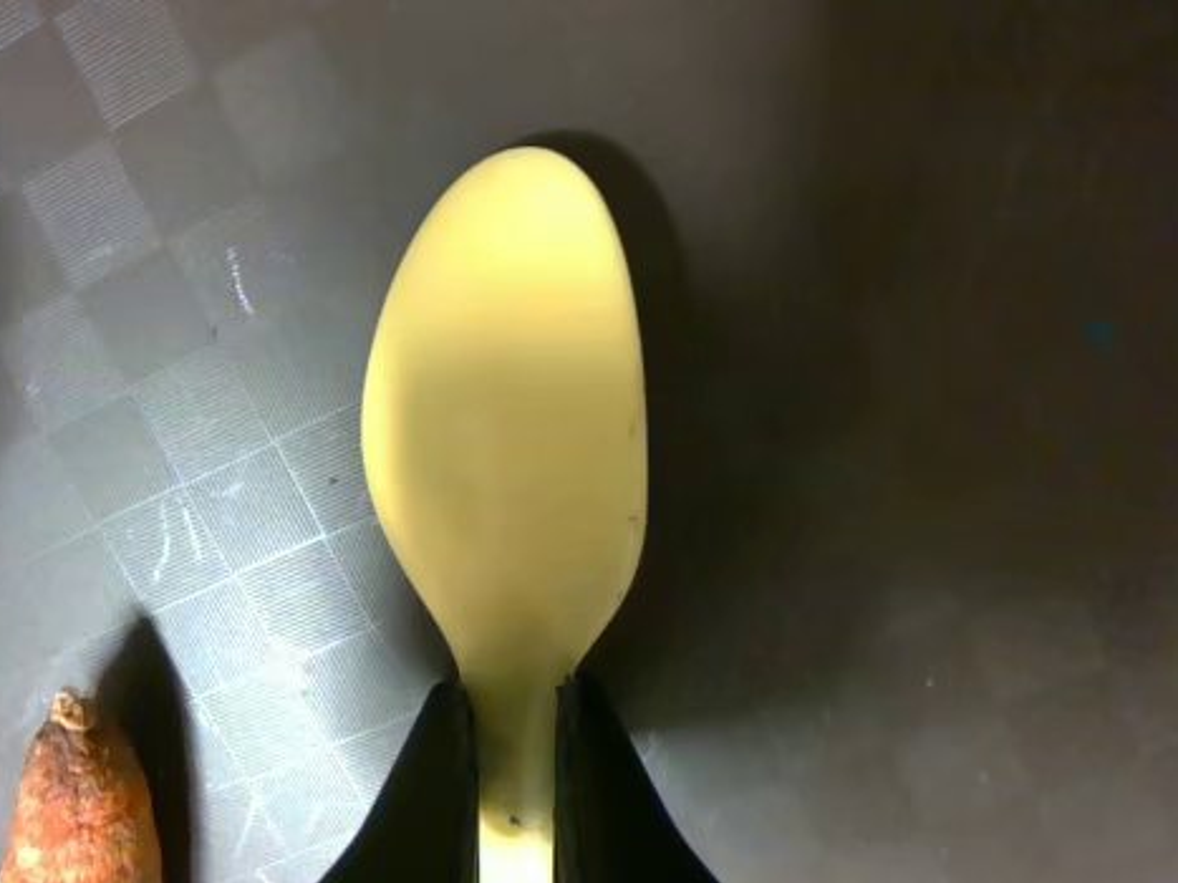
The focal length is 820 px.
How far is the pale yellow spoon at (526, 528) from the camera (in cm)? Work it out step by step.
True span ≈ 2.9 cm
Edge pixels: (384, 528), (641, 528)
Apparent span = 641 - 384 = 257 px
Depth = focal length * true span / apparent span = 820 * 2.9 / 257 = 9.3 cm
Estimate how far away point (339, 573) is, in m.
0.10
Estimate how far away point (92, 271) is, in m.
0.09
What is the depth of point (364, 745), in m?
0.10
